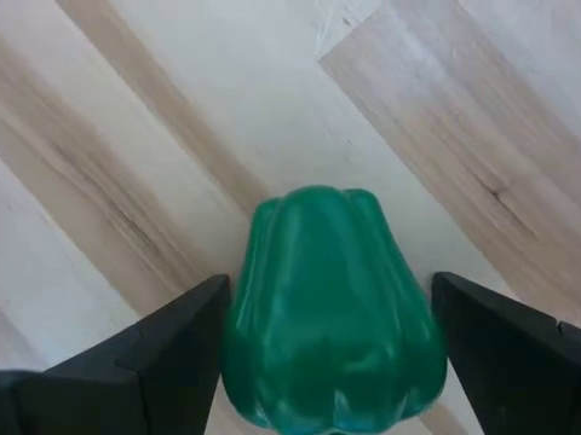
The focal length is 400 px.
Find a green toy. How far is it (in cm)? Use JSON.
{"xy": [335, 360], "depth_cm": 7.5}
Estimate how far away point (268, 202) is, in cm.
9.1
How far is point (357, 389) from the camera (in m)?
0.07
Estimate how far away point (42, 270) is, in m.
0.11
